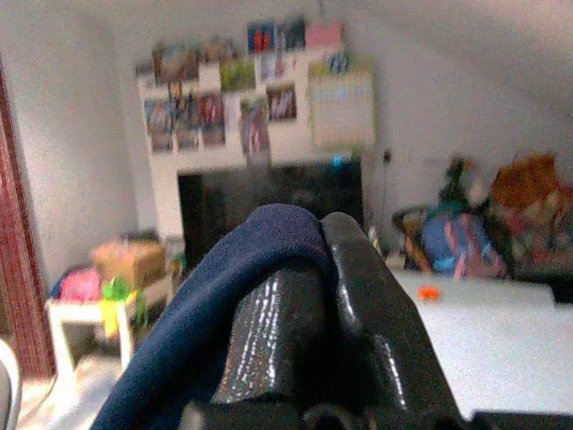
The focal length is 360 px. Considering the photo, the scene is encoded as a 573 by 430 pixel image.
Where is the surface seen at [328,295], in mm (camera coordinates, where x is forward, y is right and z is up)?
(67, 8, -15)

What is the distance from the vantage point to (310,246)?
2.67 inches

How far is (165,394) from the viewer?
0.226 ft

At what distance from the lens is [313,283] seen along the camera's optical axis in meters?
0.064

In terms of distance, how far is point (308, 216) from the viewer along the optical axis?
0.086 meters

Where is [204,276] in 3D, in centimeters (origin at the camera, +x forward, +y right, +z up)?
(7.4, -1.6, -1.3)

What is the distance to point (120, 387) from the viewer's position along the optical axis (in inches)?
2.73

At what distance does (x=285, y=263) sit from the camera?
2.63 inches

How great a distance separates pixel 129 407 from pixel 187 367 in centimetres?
1.2

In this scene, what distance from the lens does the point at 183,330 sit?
0.066 metres

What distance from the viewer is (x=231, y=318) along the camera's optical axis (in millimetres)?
66

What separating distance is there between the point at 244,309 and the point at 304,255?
1.5 cm

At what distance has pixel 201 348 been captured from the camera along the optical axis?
6.7cm

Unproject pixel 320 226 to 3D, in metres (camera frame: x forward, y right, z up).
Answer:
(0.092, 0.009, -0.004)
